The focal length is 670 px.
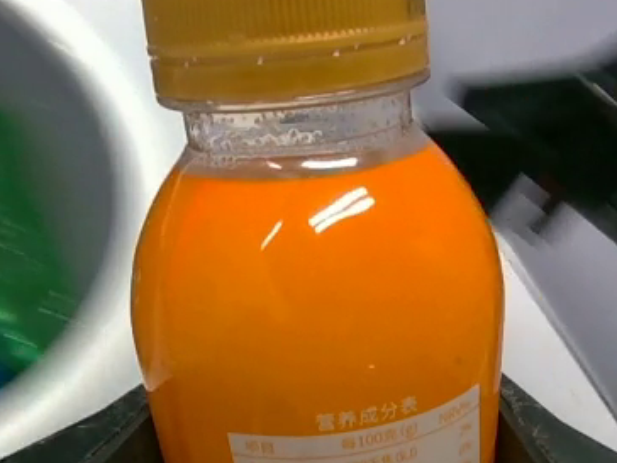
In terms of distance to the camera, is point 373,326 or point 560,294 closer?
point 373,326

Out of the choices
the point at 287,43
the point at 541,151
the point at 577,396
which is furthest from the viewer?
the point at 577,396

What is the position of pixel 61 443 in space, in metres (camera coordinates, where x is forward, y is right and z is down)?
(0.097, -0.036, 0.031)

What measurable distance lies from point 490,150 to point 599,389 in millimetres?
519

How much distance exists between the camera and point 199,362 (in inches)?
3.59

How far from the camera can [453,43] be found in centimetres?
79.4

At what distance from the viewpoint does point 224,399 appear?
9.1 centimetres

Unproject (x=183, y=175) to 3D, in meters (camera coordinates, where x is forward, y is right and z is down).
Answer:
(0.100, -0.018, -0.008)

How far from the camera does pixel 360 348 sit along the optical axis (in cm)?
8.6

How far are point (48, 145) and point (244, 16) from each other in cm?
29.3

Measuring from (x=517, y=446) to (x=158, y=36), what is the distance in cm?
7.8

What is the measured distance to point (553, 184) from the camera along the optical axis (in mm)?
300

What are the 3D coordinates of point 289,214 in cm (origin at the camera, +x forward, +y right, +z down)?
(8.8, -0.2, -0.2)

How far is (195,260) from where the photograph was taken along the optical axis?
0.300 ft

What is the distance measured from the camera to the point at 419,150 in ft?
0.320

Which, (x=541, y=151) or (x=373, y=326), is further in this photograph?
(x=541, y=151)

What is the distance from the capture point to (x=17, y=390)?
239 mm

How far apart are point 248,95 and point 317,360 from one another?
3.5cm

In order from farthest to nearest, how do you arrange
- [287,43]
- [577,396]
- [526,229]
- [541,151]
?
[577,396] > [526,229] > [541,151] > [287,43]

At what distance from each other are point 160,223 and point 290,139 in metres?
0.023

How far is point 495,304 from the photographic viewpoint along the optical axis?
0.329ft

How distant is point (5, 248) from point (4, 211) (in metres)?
0.019

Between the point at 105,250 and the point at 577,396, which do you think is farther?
the point at 577,396
